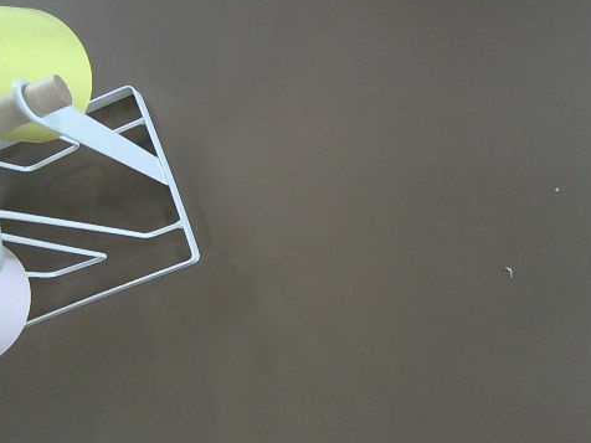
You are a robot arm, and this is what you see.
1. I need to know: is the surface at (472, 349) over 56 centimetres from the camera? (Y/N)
N.
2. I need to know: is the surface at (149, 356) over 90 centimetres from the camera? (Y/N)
N.
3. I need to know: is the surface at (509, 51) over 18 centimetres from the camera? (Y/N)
Y.
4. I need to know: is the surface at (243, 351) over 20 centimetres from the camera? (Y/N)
Y.
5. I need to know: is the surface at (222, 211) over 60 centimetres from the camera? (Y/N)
N.
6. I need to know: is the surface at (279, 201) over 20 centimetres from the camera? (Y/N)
Y.
